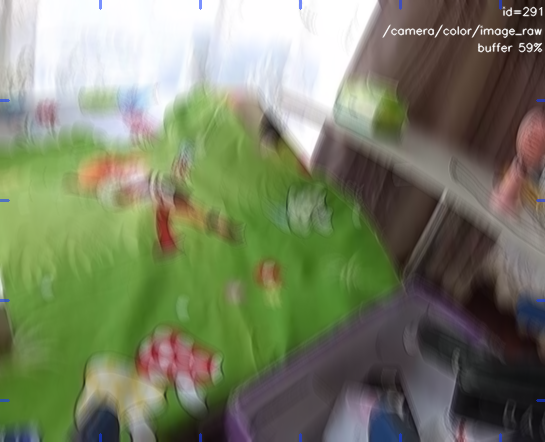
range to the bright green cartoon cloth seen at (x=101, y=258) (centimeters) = 33.8
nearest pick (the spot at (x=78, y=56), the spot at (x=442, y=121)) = spot at (x=78, y=56)
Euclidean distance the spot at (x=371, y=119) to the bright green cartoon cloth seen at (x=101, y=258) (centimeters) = 54.5
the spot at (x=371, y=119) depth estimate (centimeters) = 69.1
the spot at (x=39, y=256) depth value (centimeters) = 31.4
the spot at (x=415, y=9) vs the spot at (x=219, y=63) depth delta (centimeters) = 11.6
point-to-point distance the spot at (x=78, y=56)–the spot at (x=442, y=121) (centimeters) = 108.4
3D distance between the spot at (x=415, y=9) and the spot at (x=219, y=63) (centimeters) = 55.8
